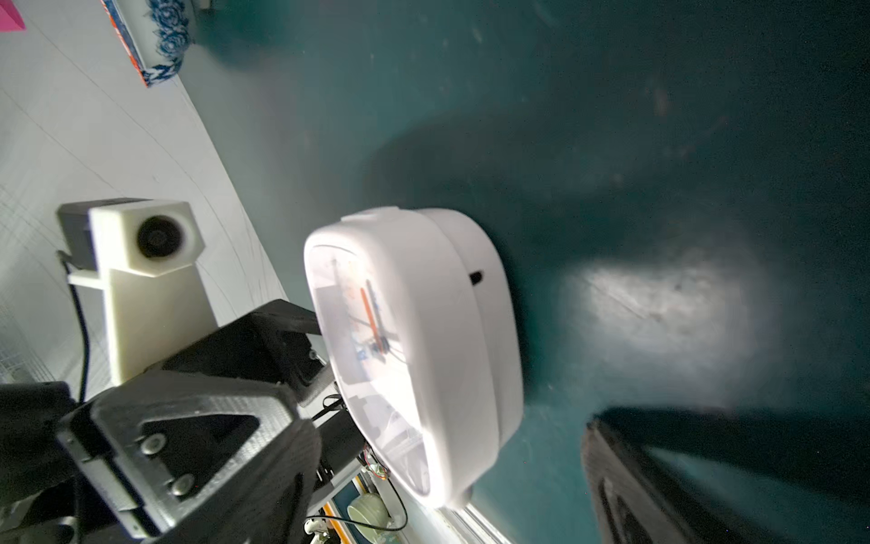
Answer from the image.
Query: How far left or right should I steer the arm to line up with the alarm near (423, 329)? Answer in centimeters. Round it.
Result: 1 centimeter left, more or less.
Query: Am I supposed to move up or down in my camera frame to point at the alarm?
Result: Looks like up.
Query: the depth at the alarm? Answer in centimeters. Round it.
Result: I'd estimate 8 centimeters.
